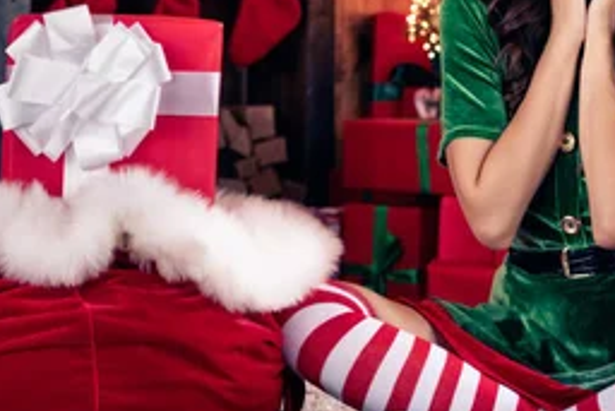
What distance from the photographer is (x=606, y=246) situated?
2.13 m

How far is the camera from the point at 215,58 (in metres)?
2.10

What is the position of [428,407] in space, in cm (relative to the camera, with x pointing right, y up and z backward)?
(17, -28, -213)

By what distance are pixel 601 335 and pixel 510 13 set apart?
0.48 metres

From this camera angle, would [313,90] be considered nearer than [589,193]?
No

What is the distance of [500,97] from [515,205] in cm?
17

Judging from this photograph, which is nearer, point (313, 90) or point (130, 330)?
point (130, 330)

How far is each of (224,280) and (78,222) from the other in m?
0.20

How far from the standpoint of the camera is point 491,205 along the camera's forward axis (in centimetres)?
216

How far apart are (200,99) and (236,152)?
2458mm

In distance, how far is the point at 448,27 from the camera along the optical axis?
7.41 ft

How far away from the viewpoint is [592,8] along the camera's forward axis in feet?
7.05

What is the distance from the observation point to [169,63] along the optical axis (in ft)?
6.75

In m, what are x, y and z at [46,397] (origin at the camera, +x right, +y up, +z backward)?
(-0.32, -0.23, -1.92)

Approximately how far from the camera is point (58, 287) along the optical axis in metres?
1.96

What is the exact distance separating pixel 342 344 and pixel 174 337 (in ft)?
0.94

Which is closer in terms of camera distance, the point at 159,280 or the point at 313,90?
the point at 159,280

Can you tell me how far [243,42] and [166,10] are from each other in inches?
12.6

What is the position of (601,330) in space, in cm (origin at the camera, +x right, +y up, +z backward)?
(42, -18, -220)

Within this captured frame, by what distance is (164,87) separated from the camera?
2.06m

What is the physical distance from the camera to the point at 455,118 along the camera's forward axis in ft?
7.25
